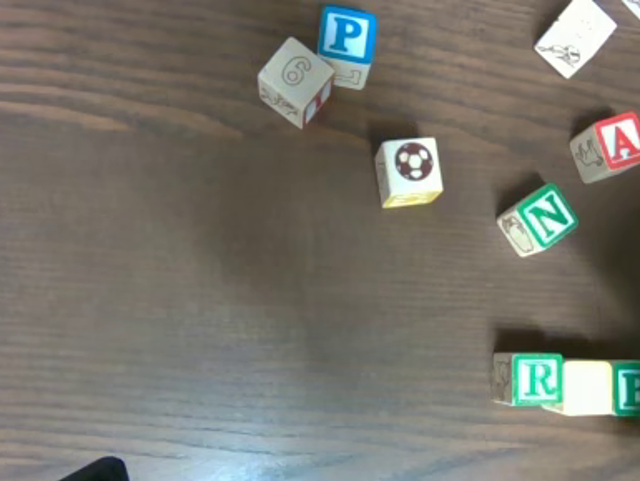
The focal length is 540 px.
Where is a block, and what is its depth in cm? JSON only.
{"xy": [296, 77], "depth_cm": 28.8}
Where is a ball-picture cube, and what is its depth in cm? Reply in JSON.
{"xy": [406, 157], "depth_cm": 29.4}
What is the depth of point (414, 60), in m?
0.33
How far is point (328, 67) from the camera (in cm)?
29.0
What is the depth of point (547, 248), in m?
0.34
